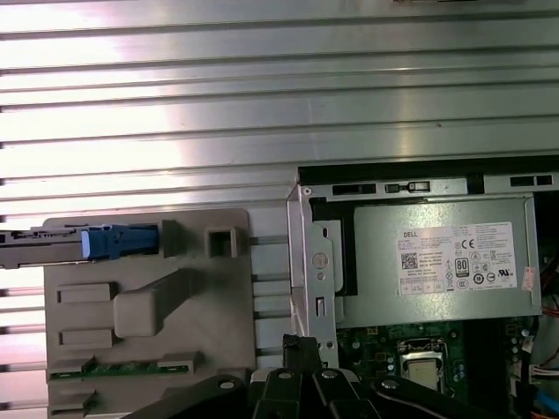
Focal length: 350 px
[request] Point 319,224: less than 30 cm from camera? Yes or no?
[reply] Yes.
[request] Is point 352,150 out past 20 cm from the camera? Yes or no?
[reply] Yes.
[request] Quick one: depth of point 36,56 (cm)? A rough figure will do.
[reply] 38 cm.
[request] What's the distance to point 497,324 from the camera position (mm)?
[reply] 357 mm.
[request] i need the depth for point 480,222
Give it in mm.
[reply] 222 mm.
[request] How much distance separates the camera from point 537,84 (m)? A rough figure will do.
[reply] 0.39 m.
